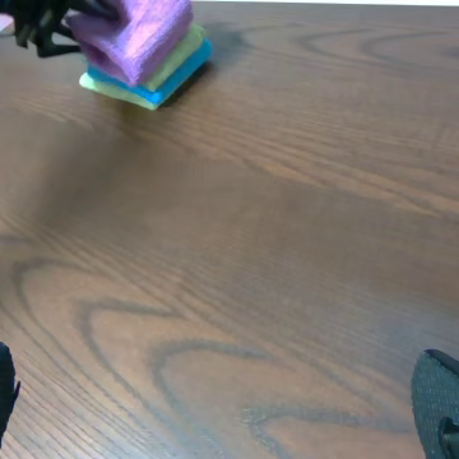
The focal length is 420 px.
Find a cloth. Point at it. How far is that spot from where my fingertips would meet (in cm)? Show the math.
Where the fingertips would meet: pixel (209, 379), depth ≈ 9.5 cm
Cloth: pixel (128, 45), depth ≈ 50.3 cm
Ahead = object depth − fingertip depth = 50.3 − 9.5 = 40.8 cm
Right of the fingertips ≈ -10.0 cm
Down from the fingertips ≈ -25.8 cm
Straight-line distance = √(ahead² + right² + down²) = √(40.8² + (-10.0)² + (-25.8)²) = 49.3 cm
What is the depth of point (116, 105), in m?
0.609
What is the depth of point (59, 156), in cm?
56.9
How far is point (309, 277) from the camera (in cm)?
36.2
